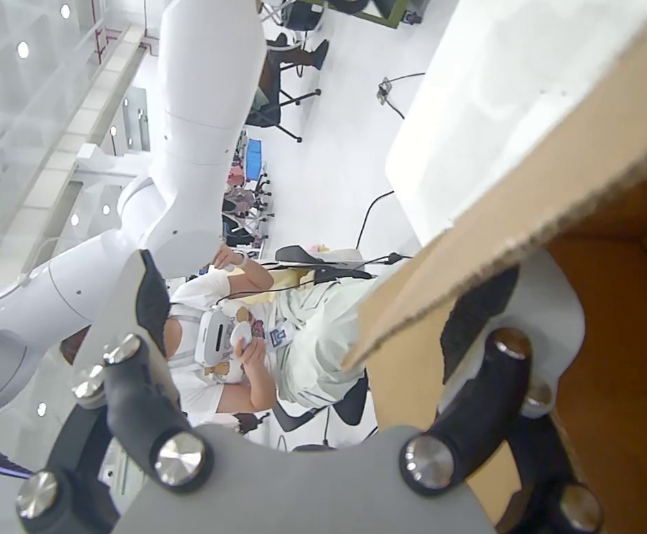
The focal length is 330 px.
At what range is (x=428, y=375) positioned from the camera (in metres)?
0.203

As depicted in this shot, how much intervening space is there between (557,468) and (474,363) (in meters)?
0.028

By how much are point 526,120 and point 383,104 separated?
157.0cm

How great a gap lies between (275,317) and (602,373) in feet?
3.227

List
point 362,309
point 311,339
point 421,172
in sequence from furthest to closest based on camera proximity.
point 311,339
point 421,172
point 362,309

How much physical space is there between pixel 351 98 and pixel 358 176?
23.21 inches

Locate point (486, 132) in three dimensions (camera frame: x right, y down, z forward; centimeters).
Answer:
(19.3, -15.9, 37.5)

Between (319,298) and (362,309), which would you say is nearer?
(362,309)

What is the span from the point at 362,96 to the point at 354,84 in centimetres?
17.4

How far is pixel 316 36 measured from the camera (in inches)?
107.19

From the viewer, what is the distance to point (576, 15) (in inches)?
10.70

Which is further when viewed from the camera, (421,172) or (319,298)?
(319,298)

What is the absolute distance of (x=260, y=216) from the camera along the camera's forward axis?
13.874 feet

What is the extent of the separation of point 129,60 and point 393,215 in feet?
19.572

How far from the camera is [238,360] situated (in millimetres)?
1009

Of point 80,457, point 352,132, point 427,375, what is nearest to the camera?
point 80,457

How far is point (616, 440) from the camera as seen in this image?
0.143 metres

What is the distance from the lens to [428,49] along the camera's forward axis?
1354mm

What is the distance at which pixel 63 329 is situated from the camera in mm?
382

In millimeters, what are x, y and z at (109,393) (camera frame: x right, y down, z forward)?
(-46, 27, 70)

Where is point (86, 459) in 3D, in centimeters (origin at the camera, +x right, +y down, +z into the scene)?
(-5.1, 4.1, 7.0)

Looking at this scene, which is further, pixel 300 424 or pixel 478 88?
pixel 300 424

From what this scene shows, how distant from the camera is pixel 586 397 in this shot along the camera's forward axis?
15.0cm
